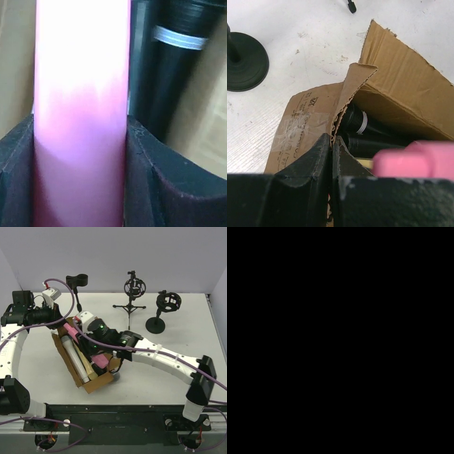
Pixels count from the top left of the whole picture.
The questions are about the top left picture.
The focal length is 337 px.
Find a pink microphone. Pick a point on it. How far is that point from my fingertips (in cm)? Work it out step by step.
Where the fingertips would meet: at (77, 119), depth ~ 14.9 cm
Pink microphone: at (83, 48), depth ~ 10.5 cm
Forward = object depth - fingertip depth = 10.5 - 14.9 = -4.4 cm
Right of the fingertips ~ 0.2 cm
Down from the fingertips ~ -2.8 cm
Straight-line distance = sqrt(forward**2 + right**2 + down**2) = sqrt((-4.4)**2 + 0.2**2 + (-2.8)**2) = 5.2 cm
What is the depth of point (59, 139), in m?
0.11
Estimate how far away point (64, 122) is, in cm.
10.6
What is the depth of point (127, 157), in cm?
11.2
